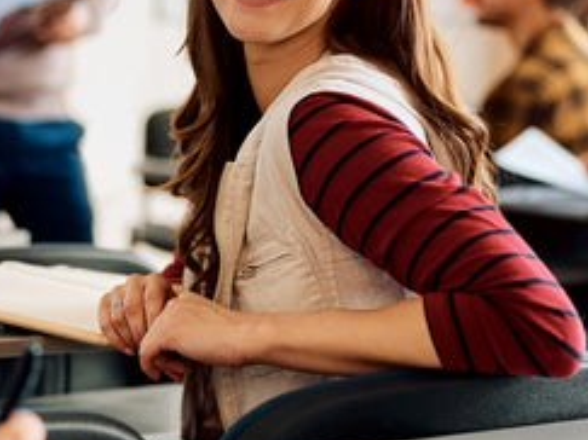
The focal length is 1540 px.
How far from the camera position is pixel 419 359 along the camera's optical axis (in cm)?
149

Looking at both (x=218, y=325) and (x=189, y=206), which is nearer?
(x=218, y=325)

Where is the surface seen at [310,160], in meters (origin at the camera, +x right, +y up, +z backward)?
(0.02, 0.06, -1.56)

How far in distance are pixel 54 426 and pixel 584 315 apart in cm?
243

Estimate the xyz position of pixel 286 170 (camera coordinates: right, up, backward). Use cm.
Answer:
(-1, 5, -161)

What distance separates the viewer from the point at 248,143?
1685 millimetres

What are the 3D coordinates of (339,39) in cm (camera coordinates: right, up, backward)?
(5, 21, -183)

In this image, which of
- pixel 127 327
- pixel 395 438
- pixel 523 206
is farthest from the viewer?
pixel 523 206

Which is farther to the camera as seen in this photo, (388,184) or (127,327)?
(127,327)

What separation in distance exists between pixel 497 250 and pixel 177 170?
1.82 feet

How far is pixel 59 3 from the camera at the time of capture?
11.7 ft

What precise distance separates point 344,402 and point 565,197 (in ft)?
7.40

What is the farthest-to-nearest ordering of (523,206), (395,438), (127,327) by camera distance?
(523,206) → (127,327) → (395,438)

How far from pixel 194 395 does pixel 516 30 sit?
244cm

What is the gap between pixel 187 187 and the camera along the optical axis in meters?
1.87

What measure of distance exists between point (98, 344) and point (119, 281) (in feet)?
1.00

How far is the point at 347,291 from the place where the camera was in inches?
63.7

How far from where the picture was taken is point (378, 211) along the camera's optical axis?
151cm

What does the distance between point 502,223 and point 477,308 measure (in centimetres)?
12

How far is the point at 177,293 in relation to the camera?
1767 mm

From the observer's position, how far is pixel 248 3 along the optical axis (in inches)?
71.0

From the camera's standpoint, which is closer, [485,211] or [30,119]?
[485,211]

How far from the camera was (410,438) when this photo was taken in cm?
141
